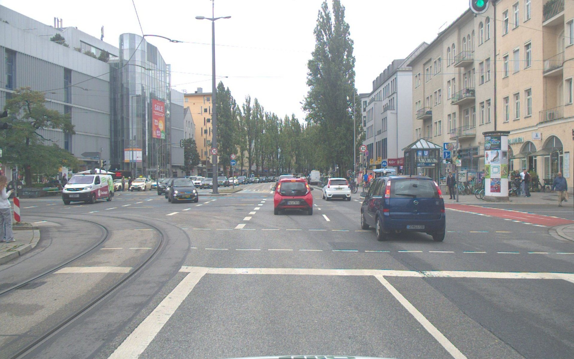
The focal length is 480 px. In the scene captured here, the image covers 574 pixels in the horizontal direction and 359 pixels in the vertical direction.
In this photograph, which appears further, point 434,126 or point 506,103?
point 434,126

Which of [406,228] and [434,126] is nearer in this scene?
[406,228]

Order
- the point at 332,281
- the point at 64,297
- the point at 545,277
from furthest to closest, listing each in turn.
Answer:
the point at 545,277 > the point at 332,281 > the point at 64,297

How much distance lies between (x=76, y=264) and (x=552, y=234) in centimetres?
1242

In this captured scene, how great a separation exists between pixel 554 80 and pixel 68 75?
220ft

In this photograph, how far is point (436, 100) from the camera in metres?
65.0

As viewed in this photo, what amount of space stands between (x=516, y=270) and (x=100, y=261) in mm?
7408

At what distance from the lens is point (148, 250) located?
10225mm

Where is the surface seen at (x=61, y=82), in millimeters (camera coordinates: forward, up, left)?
(72454, 13512, 34531)

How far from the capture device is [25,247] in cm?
995

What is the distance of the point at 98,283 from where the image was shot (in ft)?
22.8

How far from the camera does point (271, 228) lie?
14.4 m

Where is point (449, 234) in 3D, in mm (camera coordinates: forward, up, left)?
(13784, -1561, -4516)

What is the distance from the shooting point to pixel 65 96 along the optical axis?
2879 inches

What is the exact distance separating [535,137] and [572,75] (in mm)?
5405

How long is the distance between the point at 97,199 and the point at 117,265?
85.2ft

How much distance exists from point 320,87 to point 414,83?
14786 millimetres

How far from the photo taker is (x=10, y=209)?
11.4m

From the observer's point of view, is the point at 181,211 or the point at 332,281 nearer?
the point at 332,281

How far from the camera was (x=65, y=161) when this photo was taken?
52.2 m

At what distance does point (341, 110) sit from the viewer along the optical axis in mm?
78128

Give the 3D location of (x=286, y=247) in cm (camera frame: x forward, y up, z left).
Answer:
(1081, -151, 12)

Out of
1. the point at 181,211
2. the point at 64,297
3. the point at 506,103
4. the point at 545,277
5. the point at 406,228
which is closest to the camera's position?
the point at 64,297
